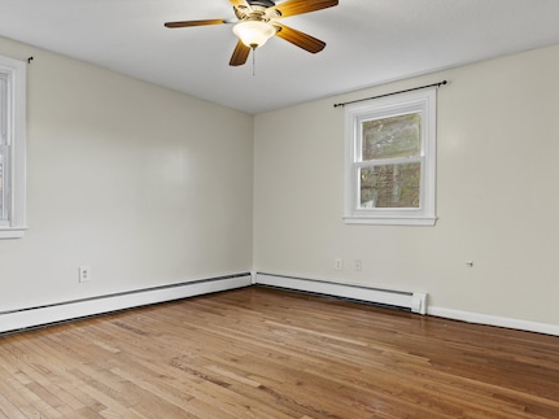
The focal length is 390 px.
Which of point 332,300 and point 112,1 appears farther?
point 332,300

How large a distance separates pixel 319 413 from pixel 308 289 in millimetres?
2909

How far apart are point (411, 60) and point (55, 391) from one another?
3755 mm

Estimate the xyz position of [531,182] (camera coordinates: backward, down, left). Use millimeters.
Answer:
(-3452, -229, -2128)

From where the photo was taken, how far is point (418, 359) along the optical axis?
2.70m

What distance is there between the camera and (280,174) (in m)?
5.19

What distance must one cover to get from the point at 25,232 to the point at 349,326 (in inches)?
115

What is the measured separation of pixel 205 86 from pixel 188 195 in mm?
1269

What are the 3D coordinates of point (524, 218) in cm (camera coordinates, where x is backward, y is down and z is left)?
(-347, 8, -209)

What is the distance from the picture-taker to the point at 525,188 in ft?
11.4

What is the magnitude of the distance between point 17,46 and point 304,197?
332 centimetres

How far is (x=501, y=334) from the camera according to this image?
3345 mm

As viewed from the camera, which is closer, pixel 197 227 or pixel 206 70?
pixel 206 70

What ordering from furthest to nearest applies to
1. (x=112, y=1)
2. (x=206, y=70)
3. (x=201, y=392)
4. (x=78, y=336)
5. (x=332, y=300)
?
(x=332, y=300)
(x=206, y=70)
(x=78, y=336)
(x=112, y=1)
(x=201, y=392)

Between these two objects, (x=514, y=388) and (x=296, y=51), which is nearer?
(x=514, y=388)

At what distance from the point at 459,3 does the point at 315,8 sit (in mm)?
1095

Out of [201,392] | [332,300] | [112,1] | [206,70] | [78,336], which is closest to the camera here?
[201,392]

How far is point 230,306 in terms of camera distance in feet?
13.5

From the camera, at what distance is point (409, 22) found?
116 inches

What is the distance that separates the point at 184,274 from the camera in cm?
454

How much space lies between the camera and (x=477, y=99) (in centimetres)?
372

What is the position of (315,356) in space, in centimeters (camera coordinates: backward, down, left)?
(-273, 103, -25)

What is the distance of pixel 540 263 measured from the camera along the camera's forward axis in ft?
11.1
